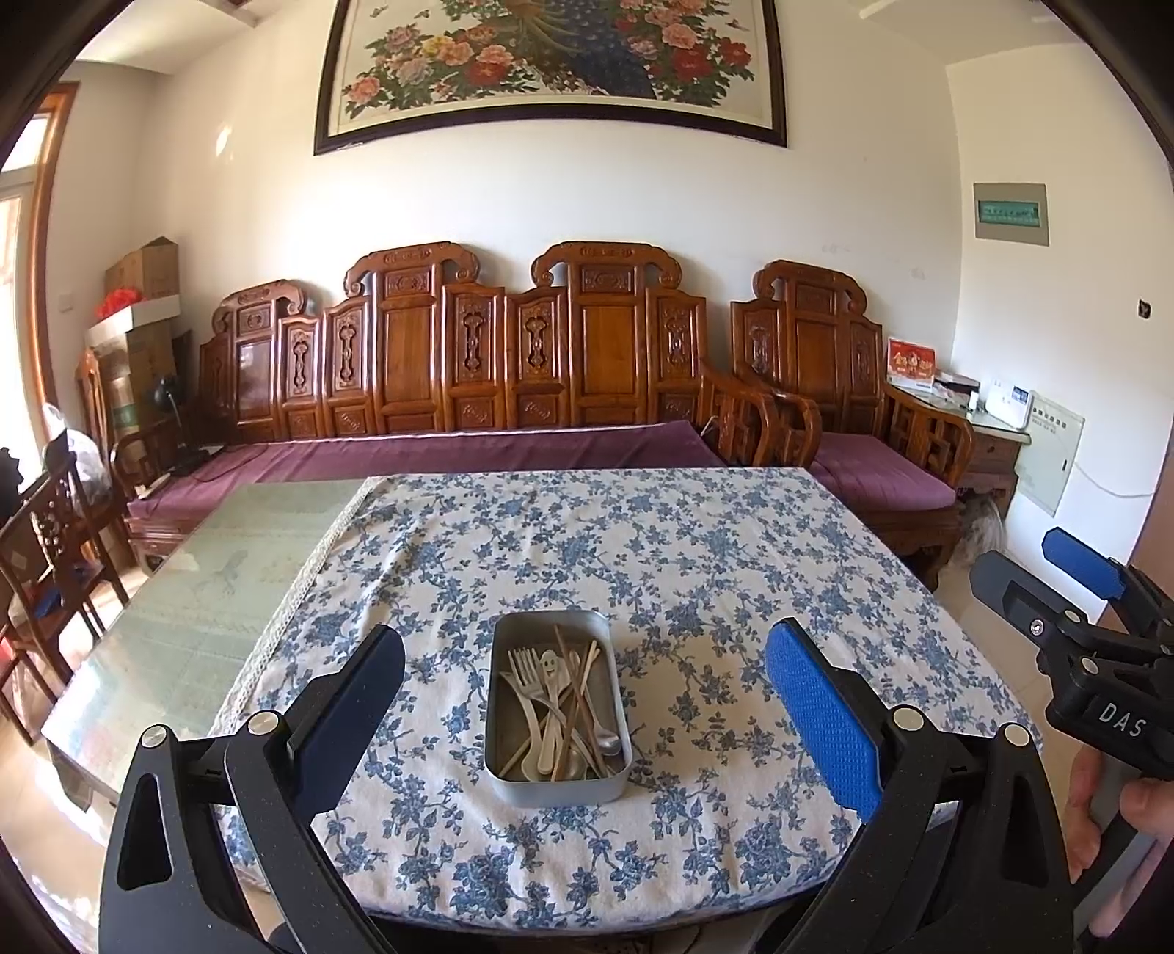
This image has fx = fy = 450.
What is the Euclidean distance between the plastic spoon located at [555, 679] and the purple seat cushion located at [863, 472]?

~46.4 in

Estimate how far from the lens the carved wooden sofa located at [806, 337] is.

~59.2 in

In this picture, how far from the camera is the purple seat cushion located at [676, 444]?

~54.8 in

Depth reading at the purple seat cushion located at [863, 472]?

~46.6 in

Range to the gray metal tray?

~15.9 in

